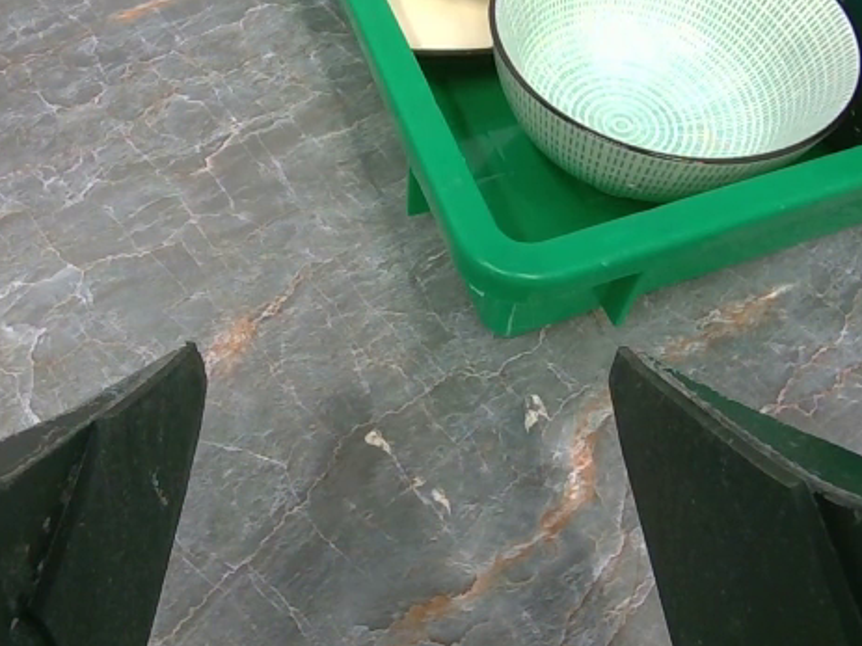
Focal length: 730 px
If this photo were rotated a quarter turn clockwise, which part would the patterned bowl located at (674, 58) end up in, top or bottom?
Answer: bottom
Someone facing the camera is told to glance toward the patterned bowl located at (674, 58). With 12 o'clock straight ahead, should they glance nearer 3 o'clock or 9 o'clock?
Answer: 9 o'clock
